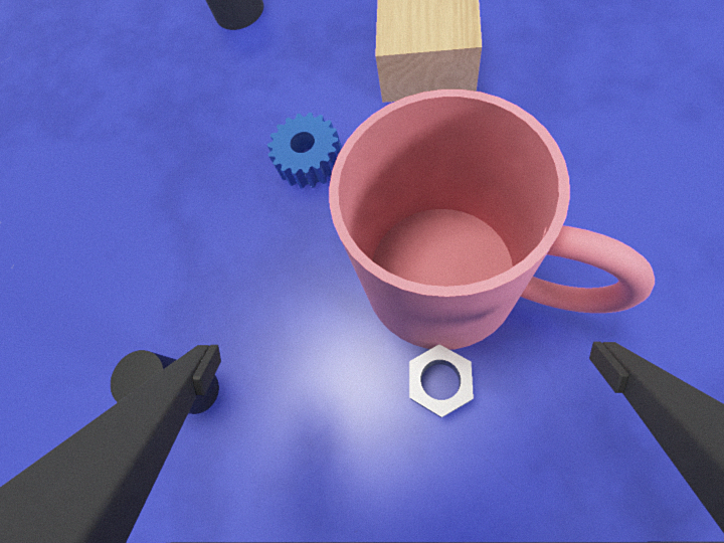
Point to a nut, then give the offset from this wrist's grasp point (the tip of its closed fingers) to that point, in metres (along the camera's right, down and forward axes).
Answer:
[455,365], offset (0.027, 0.016, 0.056)

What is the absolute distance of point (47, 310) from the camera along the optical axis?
0.792 ft

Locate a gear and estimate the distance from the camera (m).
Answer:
[302, 141], 0.246 m

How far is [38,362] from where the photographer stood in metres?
0.231

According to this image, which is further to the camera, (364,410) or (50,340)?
(50,340)

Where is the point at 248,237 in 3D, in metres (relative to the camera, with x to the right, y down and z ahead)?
(-0.061, -0.018, 0.239)

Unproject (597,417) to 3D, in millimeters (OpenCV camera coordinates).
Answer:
(98, 61, 185)

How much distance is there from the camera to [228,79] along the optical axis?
281 millimetres

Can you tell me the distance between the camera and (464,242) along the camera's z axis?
0.215 metres

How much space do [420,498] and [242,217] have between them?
0.163m

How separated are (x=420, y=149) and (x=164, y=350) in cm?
15.8

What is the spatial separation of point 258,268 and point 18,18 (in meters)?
0.295

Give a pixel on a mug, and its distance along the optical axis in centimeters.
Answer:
[466, 219], 22.0 centimeters

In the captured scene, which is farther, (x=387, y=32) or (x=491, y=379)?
(x=387, y=32)

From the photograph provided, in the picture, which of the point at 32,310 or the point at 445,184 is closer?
the point at 445,184

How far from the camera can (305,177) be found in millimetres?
239

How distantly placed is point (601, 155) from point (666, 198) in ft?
0.119

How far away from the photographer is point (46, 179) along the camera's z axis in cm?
27.4

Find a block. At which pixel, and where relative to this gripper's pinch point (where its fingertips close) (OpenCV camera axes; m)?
(427,46), offset (0.021, -0.136, 0.092)

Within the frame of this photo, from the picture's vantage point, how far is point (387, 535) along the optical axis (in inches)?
7.12

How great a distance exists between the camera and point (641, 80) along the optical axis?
23.7 cm
